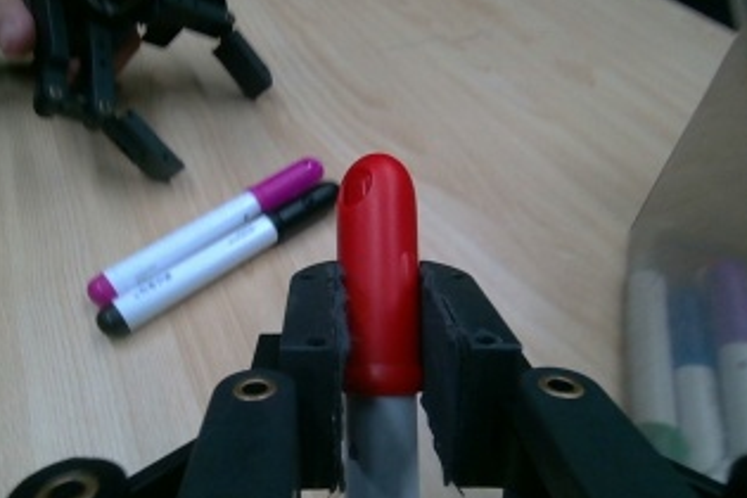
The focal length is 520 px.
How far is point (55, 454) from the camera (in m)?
0.19
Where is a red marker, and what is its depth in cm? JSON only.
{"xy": [375, 202], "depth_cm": 11.7}
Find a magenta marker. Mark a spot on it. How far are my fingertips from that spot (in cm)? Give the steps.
Where the fingertips would meet: at (376, 298), depth ≈ 11.2 cm
Magenta marker: at (262, 200), depth ≈ 26.2 cm
Ahead = object depth - fingertip depth = 26.2 - 11.2 = 15.0 cm
Right of the fingertips ≈ -4.6 cm
Down from the fingertips ≈ -4.1 cm
Total distance = sqrt(ahead^2 + right^2 + down^2) = sqrt(15.0^2 + (-4.6)^2 + (-4.1)^2) = 16.2 cm
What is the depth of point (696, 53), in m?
0.42
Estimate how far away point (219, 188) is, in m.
0.29
